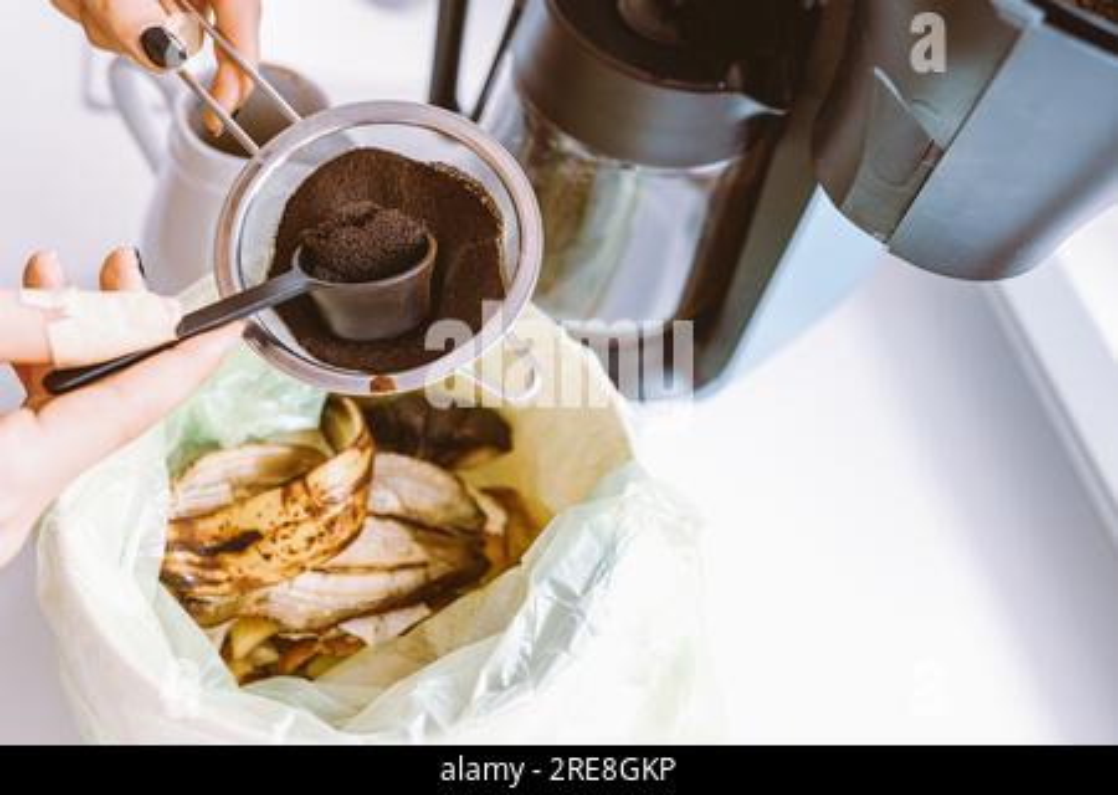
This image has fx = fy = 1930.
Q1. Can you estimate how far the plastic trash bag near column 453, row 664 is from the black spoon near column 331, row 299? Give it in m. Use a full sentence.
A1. The distance of the black spoon near column 331, row 299 from the plastic trash bag near column 453, row 664 is about 0.150 meters.

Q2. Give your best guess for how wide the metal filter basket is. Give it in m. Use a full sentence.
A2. The breadth of the metal filter basket is about 0.119 meters.

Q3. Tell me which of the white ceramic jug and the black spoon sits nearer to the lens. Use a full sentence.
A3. Looking at the white ceramic jug and the black spoon, what sits nearer the lens is the black spoon.

